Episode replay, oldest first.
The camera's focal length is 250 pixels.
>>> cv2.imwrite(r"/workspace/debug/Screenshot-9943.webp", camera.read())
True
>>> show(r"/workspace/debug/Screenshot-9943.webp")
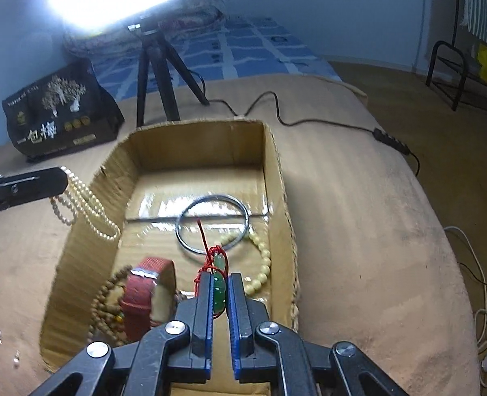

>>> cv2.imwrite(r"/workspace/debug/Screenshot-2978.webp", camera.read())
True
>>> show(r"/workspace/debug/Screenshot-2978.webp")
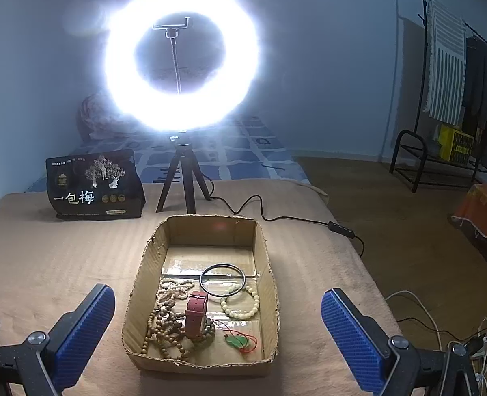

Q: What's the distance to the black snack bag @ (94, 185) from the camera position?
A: In camera coordinates, the black snack bag @ (94, 185) has a depth of 48.2cm.
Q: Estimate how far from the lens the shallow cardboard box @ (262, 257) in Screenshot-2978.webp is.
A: From where the picture was taken, the shallow cardboard box @ (262, 257) in Screenshot-2978.webp is about 37.4cm away.
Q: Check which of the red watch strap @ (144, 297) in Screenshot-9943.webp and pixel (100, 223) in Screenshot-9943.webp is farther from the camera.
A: In terms of distance to the camera, between the red watch strap @ (144, 297) in Screenshot-9943.webp and pixel (100, 223) in Screenshot-9943.webp the larger belongs to pixel (100, 223) in Screenshot-9943.webp.
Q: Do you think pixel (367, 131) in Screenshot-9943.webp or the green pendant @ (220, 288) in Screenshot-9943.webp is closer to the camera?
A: Checking pixel (367, 131) in Screenshot-9943.webp against the green pendant @ (220, 288) in Screenshot-9943.webp, the one with less depth is the green pendant @ (220, 288) in Screenshot-9943.webp.
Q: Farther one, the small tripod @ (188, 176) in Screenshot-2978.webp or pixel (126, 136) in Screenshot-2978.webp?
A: In terms of distance to the camera, between the small tripod @ (188, 176) in Screenshot-2978.webp and pixel (126, 136) in Screenshot-2978.webp the larger belongs to pixel (126, 136) in Screenshot-2978.webp.
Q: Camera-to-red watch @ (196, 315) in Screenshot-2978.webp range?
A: Along the camera's viewing axis, the red watch @ (196, 315) in Screenshot-2978.webp is 25.3cm out.
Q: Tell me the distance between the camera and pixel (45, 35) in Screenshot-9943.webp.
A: From where the picture was taken, pixel (45, 35) in Screenshot-9943.webp is about 63.0cm away.
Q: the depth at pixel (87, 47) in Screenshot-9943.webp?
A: From where the picture was taken, pixel (87, 47) in Screenshot-9943.webp is about 79.3cm away.
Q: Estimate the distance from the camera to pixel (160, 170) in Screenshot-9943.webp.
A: Pixel (160, 170) in Screenshot-9943.webp appears at a camera distance of 29.9cm.
